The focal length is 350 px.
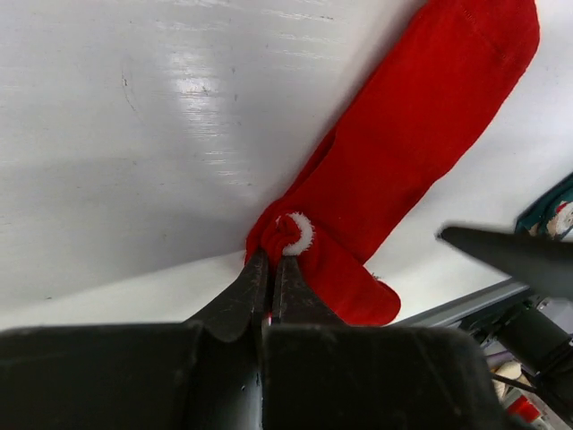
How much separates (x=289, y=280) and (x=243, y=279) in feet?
0.05

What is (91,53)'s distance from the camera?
0.284 feet

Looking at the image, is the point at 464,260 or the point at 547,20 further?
the point at 464,260

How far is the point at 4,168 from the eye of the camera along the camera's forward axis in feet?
0.30

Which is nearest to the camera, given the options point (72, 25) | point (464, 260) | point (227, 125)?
point (72, 25)

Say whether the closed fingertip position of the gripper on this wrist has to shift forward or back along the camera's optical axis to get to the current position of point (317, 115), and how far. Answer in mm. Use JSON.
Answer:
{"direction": "back", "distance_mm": 20}

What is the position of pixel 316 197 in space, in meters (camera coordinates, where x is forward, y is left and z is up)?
(0.145, -0.011, 0.009)

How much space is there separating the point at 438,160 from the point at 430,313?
0.645 feet

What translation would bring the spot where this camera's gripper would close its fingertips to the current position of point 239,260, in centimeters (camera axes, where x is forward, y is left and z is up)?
(0.8, 1.6, -0.2)

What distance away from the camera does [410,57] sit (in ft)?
0.42

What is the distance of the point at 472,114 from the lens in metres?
0.15

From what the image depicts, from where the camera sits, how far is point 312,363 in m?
0.03

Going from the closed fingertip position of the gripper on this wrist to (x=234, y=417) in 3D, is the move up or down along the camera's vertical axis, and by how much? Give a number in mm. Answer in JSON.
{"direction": "down", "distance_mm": 19}

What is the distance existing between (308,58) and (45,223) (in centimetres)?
9.8

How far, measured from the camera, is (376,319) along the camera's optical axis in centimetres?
16.8

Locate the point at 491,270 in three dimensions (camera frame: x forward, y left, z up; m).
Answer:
(0.331, -0.192, -0.048)

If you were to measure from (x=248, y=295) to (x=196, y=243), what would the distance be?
0.05m

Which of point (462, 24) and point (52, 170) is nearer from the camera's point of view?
point (52, 170)

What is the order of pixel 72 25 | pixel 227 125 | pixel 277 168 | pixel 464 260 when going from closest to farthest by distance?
pixel 72 25 < pixel 227 125 < pixel 277 168 < pixel 464 260

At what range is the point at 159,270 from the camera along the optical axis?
13.9 cm

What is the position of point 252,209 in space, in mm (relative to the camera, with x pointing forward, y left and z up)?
(143, 15, 4)

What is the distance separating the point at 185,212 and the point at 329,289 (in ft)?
0.21

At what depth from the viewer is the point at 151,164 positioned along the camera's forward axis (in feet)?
0.36

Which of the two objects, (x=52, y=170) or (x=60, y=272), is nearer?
(x=52, y=170)

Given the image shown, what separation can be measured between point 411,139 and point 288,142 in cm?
5.5

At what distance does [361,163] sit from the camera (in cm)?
14.4

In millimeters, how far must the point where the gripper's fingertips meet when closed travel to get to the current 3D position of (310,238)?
22
